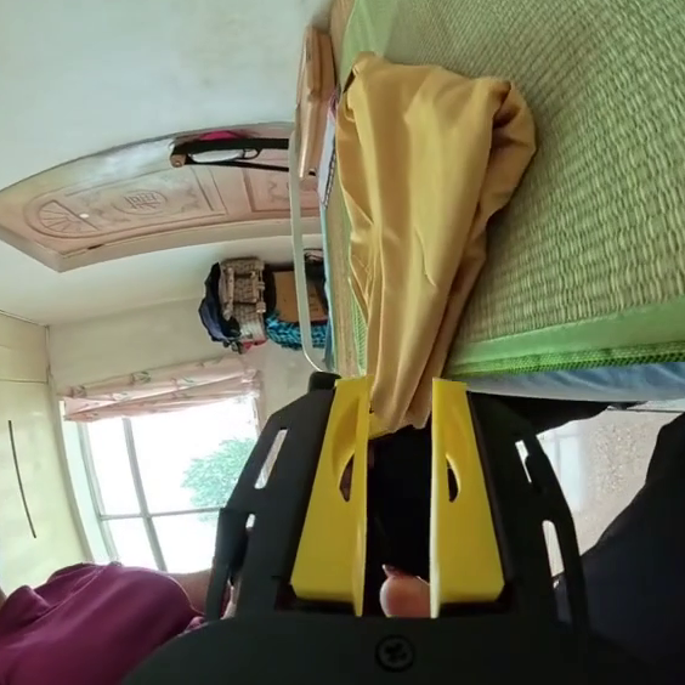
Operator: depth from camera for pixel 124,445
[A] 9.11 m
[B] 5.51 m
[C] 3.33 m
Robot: [C] 3.33 m
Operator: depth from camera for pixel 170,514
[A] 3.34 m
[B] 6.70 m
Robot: [A] 3.34 m
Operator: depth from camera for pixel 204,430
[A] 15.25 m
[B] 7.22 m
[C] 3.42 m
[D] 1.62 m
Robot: [C] 3.42 m
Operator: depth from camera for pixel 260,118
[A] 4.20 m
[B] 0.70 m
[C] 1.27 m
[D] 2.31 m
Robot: [C] 1.27 m
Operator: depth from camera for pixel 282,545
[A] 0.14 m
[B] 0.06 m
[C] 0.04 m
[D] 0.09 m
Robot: [B] 0.06 m
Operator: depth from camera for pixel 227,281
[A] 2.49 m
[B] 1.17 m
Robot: [A] 2.49 m
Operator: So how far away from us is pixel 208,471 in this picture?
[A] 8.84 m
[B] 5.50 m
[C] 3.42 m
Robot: [C] 3.42 m
